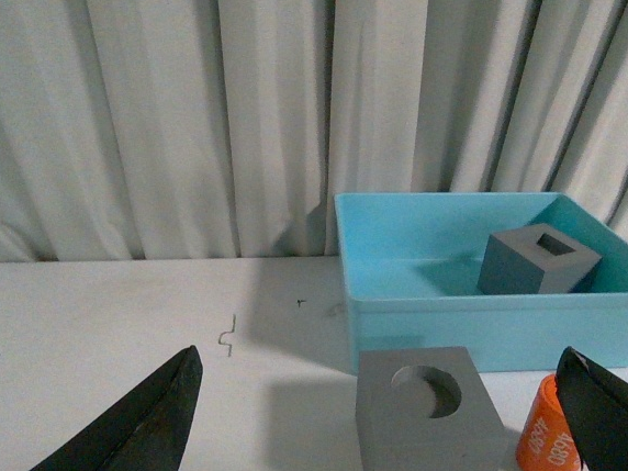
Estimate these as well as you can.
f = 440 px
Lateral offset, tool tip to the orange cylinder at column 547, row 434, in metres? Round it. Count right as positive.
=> 0.15
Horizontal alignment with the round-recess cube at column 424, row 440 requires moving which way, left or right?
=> right
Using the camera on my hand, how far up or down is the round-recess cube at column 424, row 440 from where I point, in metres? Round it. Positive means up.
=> -0.17
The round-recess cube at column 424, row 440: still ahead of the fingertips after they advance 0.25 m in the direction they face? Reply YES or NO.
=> NO.
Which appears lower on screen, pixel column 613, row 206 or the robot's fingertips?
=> The robot's fingertips.
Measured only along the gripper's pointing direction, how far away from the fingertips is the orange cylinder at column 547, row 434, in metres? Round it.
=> 0.13
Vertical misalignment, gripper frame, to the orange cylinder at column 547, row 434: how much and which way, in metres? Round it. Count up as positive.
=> -0.20
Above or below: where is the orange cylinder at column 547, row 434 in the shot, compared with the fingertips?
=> Below.
